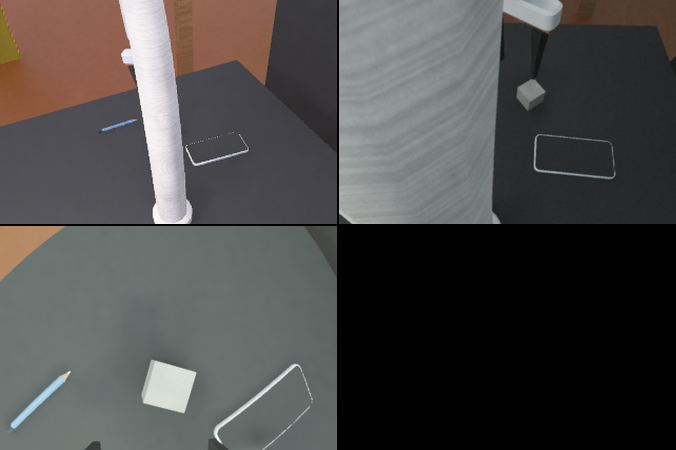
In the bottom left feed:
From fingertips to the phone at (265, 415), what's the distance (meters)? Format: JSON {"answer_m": 0.198}
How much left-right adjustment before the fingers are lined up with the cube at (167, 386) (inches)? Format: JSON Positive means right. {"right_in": 0.5}
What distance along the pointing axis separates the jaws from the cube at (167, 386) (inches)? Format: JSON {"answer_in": 3.2}
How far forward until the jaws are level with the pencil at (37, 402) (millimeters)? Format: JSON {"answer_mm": 103}
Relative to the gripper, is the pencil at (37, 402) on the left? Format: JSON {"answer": true}
